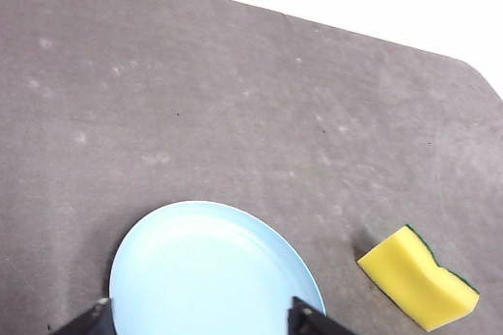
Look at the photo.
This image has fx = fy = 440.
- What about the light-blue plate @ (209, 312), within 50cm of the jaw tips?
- Yes
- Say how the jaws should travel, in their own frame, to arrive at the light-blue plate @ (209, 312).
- Right 0.7cm, down 13.6cm and forward 22.0cm
